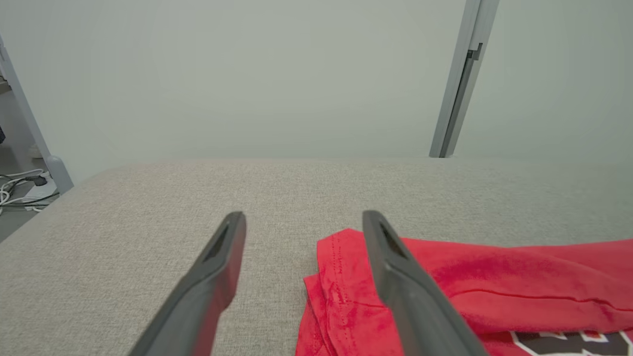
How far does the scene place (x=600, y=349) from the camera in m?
0.17

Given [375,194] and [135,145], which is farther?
[135,145]

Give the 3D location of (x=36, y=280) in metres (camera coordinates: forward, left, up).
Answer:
(0.225, 0.233, -0.085)

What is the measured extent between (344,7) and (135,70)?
1.529ft

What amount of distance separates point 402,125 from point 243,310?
624 mm

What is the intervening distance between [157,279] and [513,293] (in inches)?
10.26

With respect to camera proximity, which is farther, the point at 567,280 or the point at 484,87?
the point at 484,87

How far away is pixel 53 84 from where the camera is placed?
25.32 inches

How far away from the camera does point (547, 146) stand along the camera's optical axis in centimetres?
75.8

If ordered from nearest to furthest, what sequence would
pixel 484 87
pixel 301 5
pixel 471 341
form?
pixel 471 341 → pixel 301 5 → pixel 484 87

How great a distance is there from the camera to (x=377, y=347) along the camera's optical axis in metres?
0.17

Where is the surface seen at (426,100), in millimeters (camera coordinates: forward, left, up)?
(693, -257, 180)

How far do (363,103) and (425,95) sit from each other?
14.4cm

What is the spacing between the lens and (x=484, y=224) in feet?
0.93

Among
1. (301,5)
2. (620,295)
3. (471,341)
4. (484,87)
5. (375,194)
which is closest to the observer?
(471,341)

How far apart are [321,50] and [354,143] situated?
0.23m

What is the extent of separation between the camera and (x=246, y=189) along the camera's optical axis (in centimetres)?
34.6

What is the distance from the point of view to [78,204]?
13.18 inches

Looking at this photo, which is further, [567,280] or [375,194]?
[375,194]

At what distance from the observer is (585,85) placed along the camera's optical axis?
684 mm

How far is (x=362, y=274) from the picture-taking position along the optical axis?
205 mm

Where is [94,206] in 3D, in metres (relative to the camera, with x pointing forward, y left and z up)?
(0.324, 0.254, -0.032)

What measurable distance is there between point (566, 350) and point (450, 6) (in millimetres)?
639
